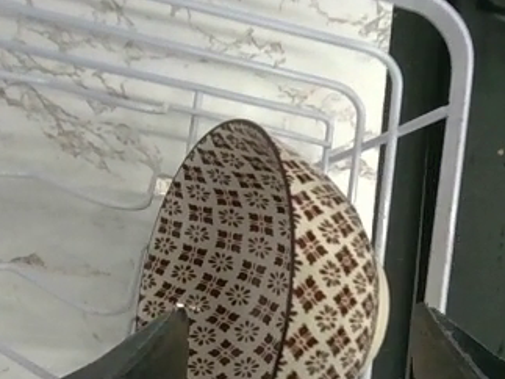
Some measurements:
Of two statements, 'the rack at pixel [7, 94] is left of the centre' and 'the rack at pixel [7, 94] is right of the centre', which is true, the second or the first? The first.
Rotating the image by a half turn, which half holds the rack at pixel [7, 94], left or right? Right.
